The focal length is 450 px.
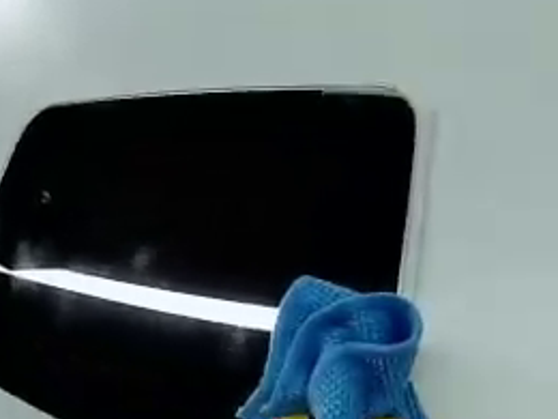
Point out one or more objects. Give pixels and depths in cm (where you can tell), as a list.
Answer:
- bunched blue cleaning cloth (340,353): 10.3 cm
- dark rectangular mirror (185,254)

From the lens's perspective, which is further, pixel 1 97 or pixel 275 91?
pixel 1 97

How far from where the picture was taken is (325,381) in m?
0.102

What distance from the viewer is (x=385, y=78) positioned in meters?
0.188

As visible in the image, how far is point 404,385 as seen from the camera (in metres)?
0.104

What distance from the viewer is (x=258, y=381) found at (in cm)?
14.0

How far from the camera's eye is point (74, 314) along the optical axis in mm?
175

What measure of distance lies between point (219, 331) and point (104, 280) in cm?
6.0

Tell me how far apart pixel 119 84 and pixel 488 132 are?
196mm

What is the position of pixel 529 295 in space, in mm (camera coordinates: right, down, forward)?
(83, 29, 132)

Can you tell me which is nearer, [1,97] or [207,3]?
[207,3]

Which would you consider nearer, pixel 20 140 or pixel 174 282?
pixel 174 282

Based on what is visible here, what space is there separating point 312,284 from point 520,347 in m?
0.071

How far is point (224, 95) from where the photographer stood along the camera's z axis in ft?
0.671

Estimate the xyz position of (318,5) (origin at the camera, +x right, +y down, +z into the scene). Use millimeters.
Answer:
(20, -110, 225)

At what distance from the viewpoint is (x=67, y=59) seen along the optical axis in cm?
28.2

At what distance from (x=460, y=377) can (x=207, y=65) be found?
18.8cm

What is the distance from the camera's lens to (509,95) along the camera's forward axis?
6.57 inches
